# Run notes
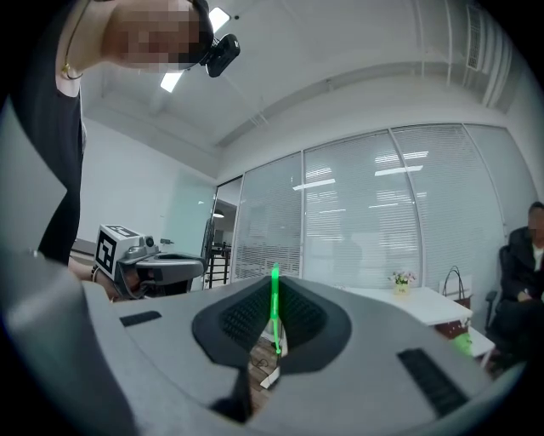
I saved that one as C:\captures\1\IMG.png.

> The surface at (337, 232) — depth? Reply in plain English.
I'd estimate 108cm.
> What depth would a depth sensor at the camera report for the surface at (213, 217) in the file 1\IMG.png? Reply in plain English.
233cm, roughly.
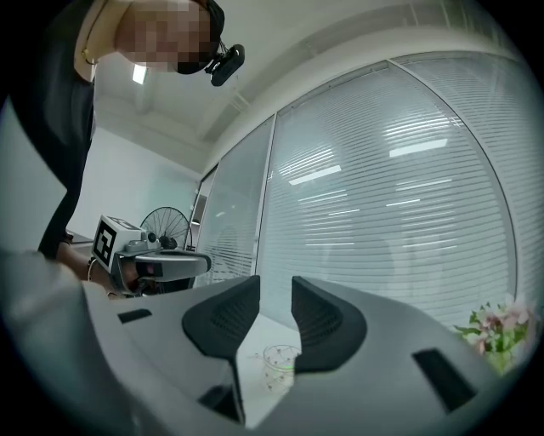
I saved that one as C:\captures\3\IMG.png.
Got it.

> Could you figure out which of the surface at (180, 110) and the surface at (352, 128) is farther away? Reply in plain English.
The surface at (180, 110).
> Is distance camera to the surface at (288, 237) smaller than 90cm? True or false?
True.
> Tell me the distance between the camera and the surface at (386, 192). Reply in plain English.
The camera is 37cm from the surface at (386, 192).
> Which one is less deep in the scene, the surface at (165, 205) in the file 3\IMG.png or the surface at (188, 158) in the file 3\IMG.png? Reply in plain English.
The surface at (165, 205) in the file 3\IMG.png sits closer.
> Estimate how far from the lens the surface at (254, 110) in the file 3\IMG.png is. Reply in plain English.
It's 146cm away.
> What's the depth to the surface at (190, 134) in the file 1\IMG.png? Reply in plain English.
Close to 214cm.
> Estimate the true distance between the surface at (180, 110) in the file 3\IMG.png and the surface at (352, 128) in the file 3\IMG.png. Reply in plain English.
My estimate is 293cm.
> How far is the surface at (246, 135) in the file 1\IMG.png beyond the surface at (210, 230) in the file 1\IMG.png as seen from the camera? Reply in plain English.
Estimated 99cm.
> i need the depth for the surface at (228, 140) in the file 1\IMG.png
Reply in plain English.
263cm from the camera.
